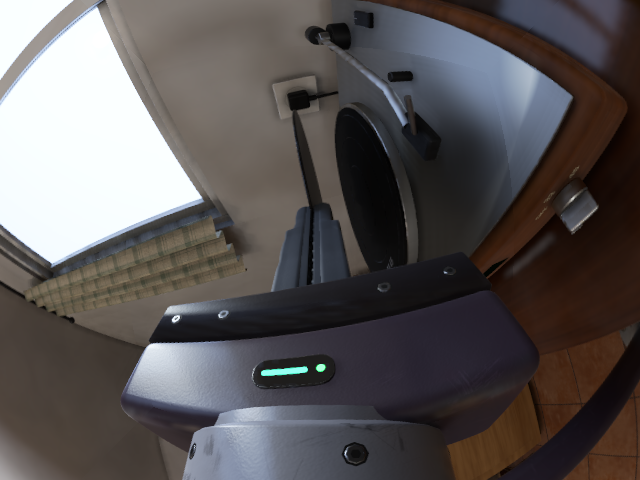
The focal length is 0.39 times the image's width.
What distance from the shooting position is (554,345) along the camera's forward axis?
0.412ft

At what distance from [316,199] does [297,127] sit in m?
0.066

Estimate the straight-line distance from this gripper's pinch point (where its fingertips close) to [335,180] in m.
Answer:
0.508

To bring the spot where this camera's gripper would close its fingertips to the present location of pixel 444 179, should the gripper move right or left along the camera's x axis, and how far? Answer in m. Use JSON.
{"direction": "right", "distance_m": 0.090}

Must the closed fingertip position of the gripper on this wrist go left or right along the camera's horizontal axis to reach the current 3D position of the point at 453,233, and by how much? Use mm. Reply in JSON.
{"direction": "right", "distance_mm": 100}

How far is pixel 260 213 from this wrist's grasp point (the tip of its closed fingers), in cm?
54.9

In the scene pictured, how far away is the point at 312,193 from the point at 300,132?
6.3cm

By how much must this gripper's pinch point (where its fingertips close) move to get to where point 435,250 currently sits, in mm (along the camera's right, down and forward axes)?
(102, 24, 12)

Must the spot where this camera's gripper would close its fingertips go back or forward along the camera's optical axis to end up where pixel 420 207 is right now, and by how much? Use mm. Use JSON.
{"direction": "forward", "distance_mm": 20}

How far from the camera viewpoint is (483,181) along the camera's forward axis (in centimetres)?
11.5

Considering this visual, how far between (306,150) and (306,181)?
0.086m

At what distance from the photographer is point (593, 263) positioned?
0.088m

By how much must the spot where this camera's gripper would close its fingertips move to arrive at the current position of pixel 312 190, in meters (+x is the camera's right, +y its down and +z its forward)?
(-0.003, -0.024, 0.010)

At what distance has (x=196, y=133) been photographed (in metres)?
0.435

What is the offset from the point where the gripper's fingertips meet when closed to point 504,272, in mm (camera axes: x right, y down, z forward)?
(179, 46, 4)

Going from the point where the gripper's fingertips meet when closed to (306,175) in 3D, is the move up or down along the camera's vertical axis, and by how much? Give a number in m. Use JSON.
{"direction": "up", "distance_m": 0.030}

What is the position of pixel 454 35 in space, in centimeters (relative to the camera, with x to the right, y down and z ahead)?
(7.2, -11.0, 8.6)

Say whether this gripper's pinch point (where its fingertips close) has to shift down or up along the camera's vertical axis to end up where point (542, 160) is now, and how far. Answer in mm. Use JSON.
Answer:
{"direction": "up", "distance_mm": 19}

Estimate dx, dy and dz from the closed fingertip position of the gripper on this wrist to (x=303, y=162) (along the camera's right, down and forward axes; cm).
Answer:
(-0.9, -3.9, -1.6)

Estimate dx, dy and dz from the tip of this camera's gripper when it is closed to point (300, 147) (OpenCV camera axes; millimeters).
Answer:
(-12, -52, -14)
